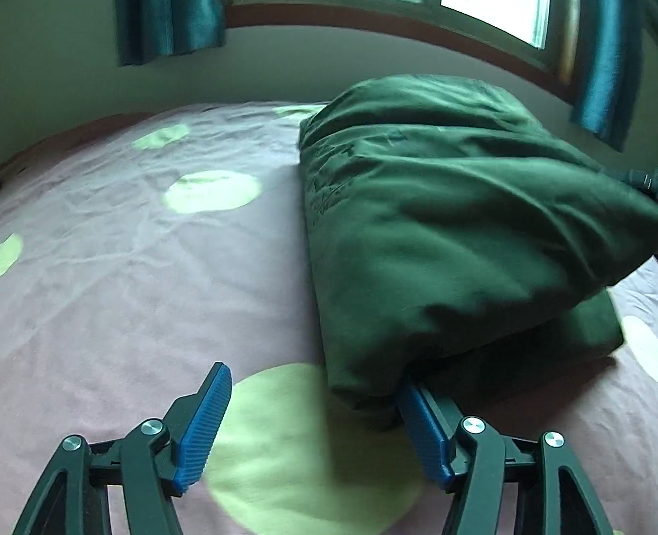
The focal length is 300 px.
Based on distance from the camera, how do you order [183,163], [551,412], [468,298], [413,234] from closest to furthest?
[468,298]
[413,234]
[551,412]
[183,163]

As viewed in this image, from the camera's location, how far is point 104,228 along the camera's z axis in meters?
0.238

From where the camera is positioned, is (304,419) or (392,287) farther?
(304,419)

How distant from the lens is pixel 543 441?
61 millimetres

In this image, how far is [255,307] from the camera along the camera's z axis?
0.191 metres

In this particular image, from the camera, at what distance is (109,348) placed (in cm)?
14.5

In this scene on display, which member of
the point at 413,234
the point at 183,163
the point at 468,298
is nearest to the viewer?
the point at 468,298

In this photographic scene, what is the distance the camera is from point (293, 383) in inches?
5.94

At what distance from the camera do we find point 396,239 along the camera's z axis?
0.119 metres

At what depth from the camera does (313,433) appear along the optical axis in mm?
130

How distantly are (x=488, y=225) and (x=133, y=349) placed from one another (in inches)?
7.94

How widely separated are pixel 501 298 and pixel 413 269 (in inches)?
1.40

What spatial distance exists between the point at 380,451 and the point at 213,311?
13.2cm

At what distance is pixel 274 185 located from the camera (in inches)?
12.50

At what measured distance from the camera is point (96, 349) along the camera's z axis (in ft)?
0.466

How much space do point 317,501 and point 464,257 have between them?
121 millimetres

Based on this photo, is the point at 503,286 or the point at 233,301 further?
the point at 233,301

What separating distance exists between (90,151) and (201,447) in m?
0.569

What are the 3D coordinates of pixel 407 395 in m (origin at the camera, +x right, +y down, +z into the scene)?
(0.028, 0.045, 0.097)

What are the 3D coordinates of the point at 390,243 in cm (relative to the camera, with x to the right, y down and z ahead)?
(2.5, -1.0, 11.9)

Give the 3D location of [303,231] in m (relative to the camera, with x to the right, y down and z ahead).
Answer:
(-0.022, -0.031, 0.259)

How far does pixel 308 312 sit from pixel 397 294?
0.098 m
